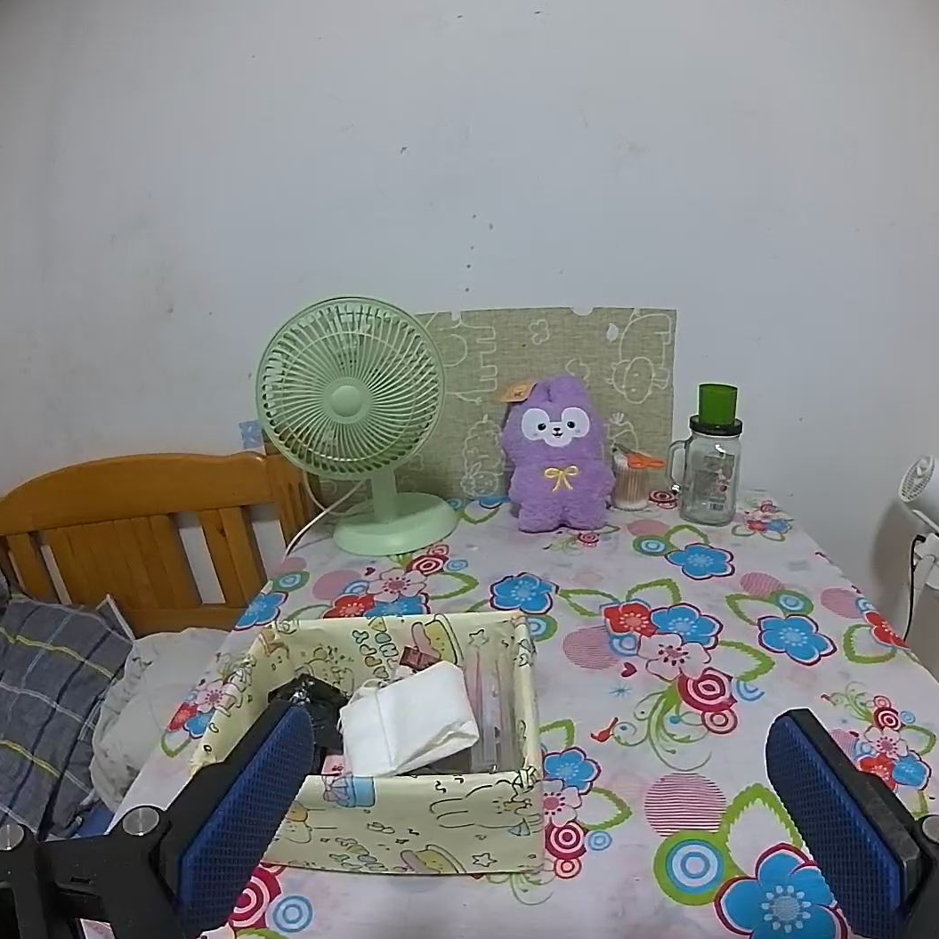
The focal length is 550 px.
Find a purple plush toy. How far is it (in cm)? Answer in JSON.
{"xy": [558, 453], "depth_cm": 70.8}
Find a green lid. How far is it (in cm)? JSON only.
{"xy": [717, 405], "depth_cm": 66.4}
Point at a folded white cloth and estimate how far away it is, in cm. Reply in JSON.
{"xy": [411, 720], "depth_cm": 31.1}
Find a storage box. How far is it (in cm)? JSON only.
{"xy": [389, 805], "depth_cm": 24.8}
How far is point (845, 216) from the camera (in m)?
0.655
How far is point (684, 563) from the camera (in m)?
0.634
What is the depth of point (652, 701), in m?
0.431
